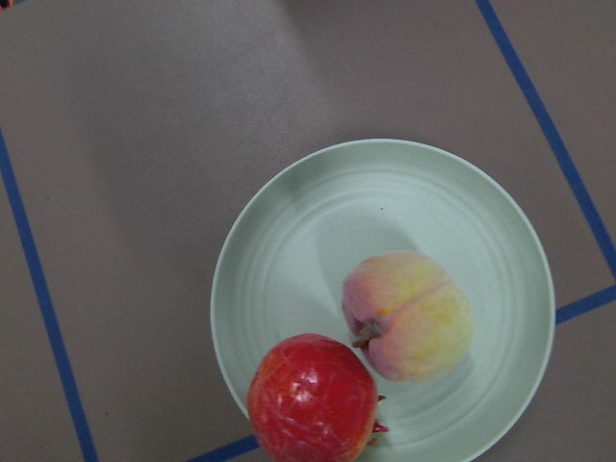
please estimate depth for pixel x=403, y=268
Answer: Pixel x=403, y=268 lies at roughly 25.9 centimeters from the camera.
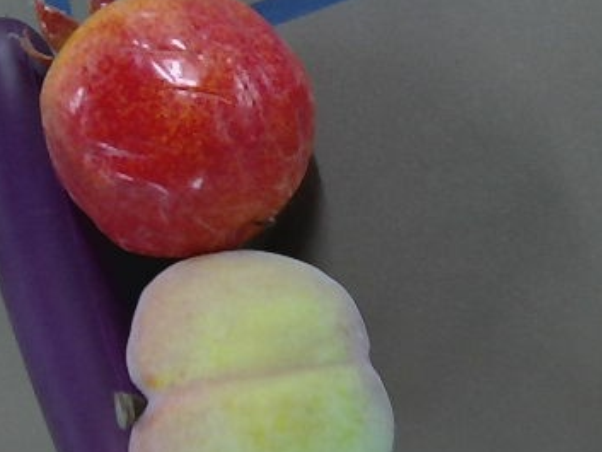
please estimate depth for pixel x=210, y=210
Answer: Pixel x=210, y=210 lies at roughly 21.0 centimeters from the camera.
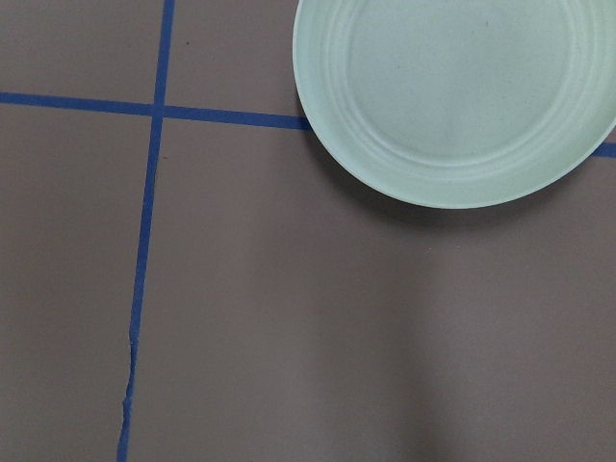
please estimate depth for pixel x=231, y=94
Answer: Pixel x=231, y=94 lies at roughly 36.9 centimeters from the camera.
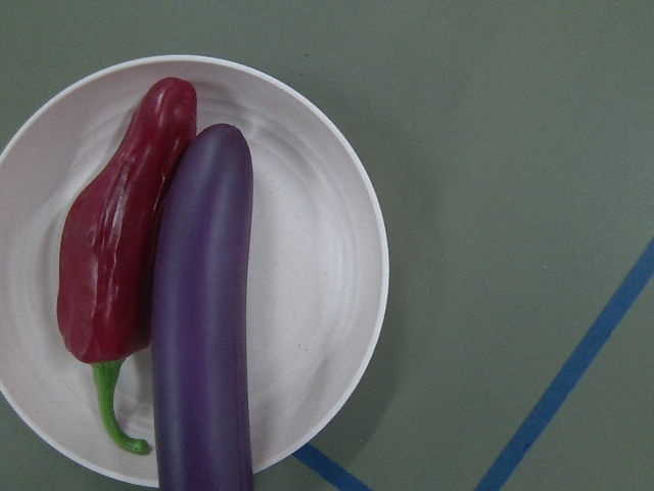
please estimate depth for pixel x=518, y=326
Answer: Pixel x=518, y=326 lies at roughly 23.6 centimeters from the camera.
